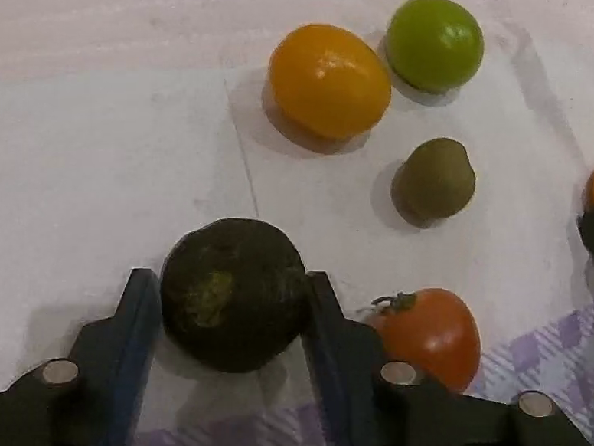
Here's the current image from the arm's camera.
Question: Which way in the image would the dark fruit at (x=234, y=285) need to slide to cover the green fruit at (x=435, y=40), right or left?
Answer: Right.

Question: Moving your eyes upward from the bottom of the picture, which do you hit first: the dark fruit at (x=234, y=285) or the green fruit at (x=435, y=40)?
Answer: The dark fruit.

